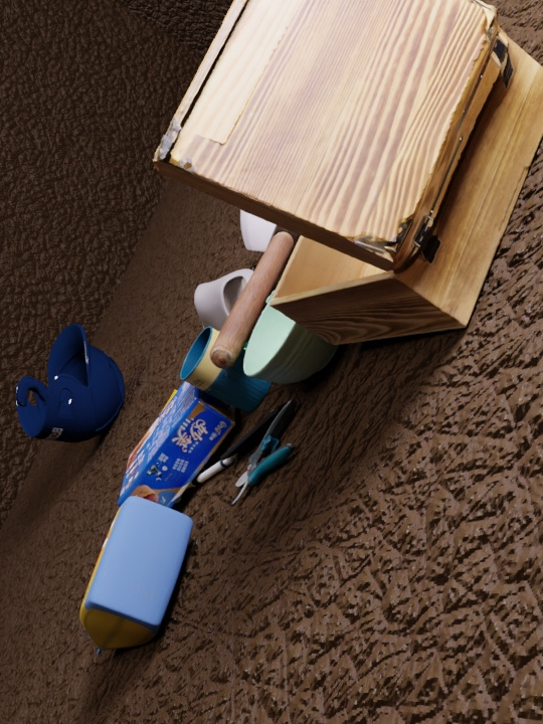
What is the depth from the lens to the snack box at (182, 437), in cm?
134.7
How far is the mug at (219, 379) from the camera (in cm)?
127.2
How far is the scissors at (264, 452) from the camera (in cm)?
108.9
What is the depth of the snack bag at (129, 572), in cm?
122.3
